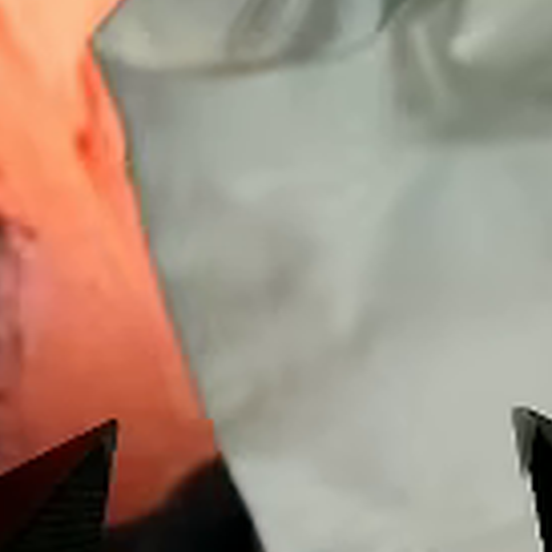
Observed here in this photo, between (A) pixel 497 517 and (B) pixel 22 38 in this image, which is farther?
(A) pixel 497 517

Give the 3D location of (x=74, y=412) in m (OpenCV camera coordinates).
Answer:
(-0.055, 0.038, 0.266)

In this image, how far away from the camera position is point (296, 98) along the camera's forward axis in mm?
225

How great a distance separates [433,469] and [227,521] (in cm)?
6.4

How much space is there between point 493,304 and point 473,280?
0.033 feet

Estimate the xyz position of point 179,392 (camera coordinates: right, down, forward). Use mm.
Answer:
(-26, 32, 265)

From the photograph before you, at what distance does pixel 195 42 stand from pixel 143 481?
5.10 inches

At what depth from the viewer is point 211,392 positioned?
26.6 cm

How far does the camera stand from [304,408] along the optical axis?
0.271 metres

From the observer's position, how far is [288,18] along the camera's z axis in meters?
0.216

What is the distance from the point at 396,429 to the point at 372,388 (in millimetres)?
17

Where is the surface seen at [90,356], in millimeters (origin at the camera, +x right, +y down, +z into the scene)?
(-49, 21, 257)

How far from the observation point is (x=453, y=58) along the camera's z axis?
0.733 ft

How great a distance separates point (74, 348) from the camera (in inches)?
10.06

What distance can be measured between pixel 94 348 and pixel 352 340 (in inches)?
2.70

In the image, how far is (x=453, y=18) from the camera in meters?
0.219

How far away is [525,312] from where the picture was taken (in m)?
0.261

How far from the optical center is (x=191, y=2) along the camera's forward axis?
0.697ft

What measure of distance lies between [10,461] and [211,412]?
0.058 metres
